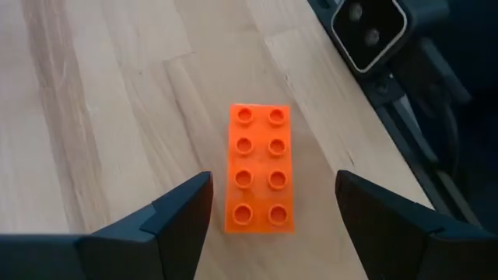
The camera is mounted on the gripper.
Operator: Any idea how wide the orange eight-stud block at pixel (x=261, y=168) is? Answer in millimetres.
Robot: It's about 31 millimetres across.
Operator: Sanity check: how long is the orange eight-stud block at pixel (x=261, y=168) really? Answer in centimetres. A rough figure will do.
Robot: close to 6 centimetres
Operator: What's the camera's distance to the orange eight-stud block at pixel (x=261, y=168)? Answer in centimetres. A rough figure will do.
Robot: It's 12 centimetres away.
